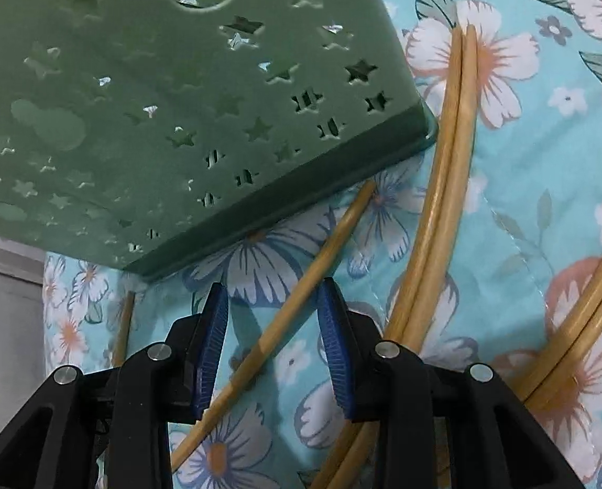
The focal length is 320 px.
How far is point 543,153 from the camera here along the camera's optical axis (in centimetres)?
8.7

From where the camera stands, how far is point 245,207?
126 millimetres

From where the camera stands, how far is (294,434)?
10.8 centimetres

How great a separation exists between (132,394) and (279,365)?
0.066 meters

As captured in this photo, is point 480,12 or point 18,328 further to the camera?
point 18,328

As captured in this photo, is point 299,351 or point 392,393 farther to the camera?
point 299,351

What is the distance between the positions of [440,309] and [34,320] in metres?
1.714

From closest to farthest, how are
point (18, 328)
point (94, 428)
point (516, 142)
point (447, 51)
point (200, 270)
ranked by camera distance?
point (94, 428)
point (516, 142)
point (447, 51)
point (200, 270)
point (18, 328)

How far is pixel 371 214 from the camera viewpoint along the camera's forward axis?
0.118 metres

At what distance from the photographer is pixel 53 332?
0.230 meters

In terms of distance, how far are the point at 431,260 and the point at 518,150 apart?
0.170ft

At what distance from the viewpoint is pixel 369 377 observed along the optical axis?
78mm

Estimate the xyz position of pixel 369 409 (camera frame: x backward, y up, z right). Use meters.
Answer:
(-0.072, -0.041, 0.018)

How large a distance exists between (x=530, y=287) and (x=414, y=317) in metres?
0.040

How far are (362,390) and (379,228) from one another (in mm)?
60

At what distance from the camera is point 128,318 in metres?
0.175

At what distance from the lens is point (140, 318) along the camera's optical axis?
0.559 ft

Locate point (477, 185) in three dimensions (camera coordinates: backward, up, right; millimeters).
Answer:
(-99, 19, 62)

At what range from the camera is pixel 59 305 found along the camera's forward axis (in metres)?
0.233

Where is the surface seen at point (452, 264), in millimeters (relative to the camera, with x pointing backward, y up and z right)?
(-98, -7, 50)

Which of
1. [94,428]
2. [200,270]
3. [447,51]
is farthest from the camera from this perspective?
[200,270]

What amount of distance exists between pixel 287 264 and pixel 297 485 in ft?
0.301
